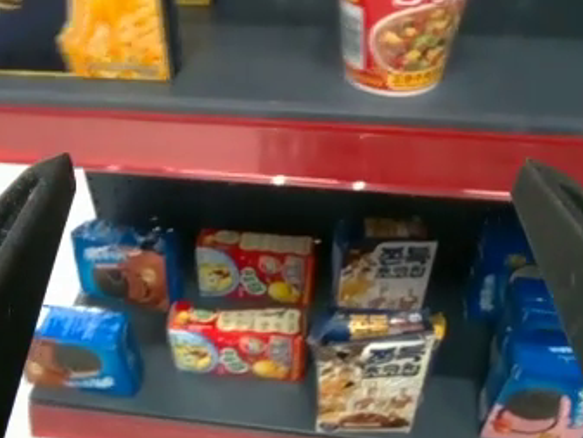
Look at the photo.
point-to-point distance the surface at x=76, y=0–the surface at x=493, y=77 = 27.8 cm.
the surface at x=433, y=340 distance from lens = 54.0 cm.
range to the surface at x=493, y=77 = 39.0 cm.
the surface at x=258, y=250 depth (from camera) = 70.4 cm.
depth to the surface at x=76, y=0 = 34.7 cm.
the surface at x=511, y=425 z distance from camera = 60.0 cm.
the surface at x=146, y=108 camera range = 35.9 cm.
